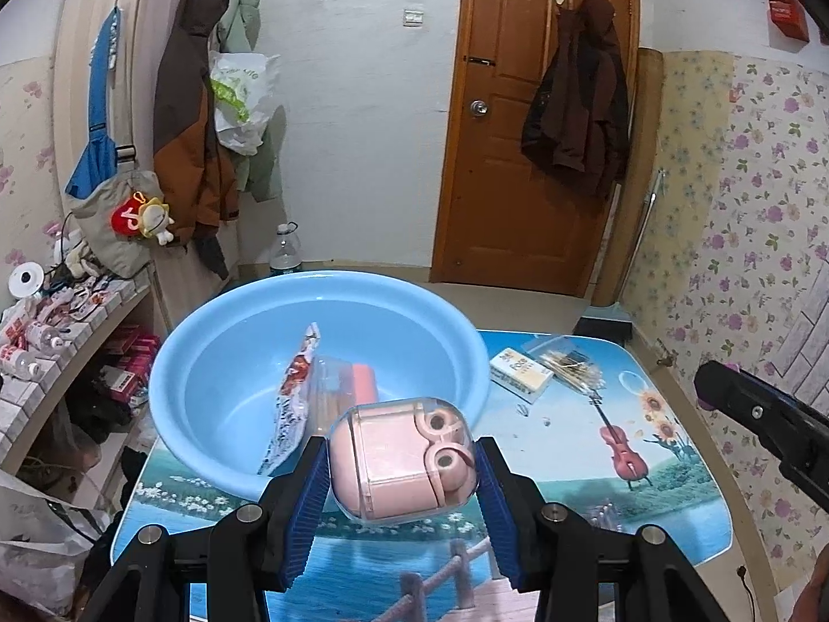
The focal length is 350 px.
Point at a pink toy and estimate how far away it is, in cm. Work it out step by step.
Position in the image: (403, 462)
Endpoints: (330, 468), (474, 454)
Size in the image = √((474 − 330)² + (468 − 454)²) = 145 px
Actual size ≈ 4.4 cm
Depth = focal length × actual size / size in the image = 350 × 4.4 / 145 = 10.6 cm
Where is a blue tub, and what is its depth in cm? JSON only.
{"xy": [186, 367], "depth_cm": 24.7}
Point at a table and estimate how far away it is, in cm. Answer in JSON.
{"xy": [660, 516], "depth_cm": 23.8}
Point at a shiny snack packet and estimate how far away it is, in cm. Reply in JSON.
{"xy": [292, 402], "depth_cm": 26.1}
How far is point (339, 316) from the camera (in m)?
0.356
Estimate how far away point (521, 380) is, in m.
0.354
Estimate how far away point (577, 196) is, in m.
1.459
